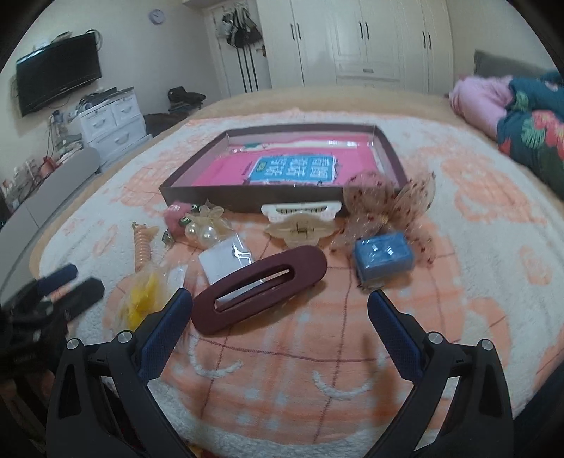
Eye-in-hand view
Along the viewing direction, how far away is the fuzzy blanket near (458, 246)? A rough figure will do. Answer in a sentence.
Seen from the camera, the fuzzy blanket near (458, 246) lies at a depth of 16cm.
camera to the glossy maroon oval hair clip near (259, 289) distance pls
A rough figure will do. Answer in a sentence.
The glossy maroon oval hair clip near (259, 289) appears at a camera distance of 14cm.
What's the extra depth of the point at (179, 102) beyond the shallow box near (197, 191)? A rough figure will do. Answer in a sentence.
Relative to the camera, the point at (179, 102) is deeper than the shallow box near (197, 191) by 165cm.
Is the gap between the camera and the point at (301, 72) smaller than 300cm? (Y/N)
Y
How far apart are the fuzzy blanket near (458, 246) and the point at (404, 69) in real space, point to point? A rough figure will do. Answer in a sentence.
A straight line from the fuzzy blanket near (458, 246) to the point at (404, 69) would be 277cm long.
